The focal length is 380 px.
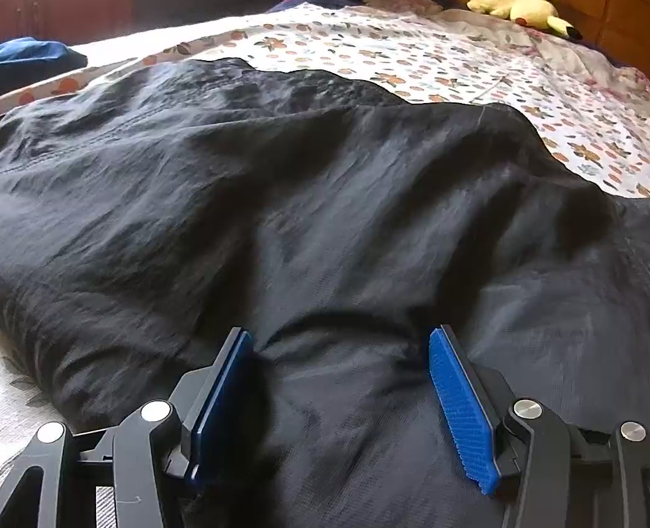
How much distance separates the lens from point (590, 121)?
492 millimetres

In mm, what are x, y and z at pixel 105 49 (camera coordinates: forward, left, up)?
(513, 395, 369)

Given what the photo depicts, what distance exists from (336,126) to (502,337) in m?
0.129

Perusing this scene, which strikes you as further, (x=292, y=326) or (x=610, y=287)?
(x=610, y=287)

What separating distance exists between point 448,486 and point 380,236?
3.67 inches

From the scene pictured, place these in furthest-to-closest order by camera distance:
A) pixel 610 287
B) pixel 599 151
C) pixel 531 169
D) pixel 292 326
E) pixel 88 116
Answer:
pixel 599 151 > pixel 88 116 > pixel 531 169 > pixel 610 287 > pixel 292 326

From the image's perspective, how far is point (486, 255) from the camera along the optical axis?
0.149m

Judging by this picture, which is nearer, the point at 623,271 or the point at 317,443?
the point at 317,443

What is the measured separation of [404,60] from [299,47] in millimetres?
176

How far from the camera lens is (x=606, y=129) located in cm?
47.9

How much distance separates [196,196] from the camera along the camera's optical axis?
143 mm

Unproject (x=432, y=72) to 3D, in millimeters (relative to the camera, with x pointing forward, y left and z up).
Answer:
(531, -169, 301)

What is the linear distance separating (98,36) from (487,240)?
52.09 inches

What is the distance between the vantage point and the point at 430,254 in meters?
0.141

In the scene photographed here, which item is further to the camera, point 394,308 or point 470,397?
point 394,308

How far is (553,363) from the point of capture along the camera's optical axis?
0.387 ft

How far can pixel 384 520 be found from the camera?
8.5 centimetres

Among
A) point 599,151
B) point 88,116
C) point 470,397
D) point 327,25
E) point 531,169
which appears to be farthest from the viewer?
point 327,25

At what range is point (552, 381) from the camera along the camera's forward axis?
0.113 meters

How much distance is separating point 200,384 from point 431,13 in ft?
5.156

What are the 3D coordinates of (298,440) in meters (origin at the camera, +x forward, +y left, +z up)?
(0.099, 0.008, -0.050)

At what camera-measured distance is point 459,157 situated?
17.8 cm
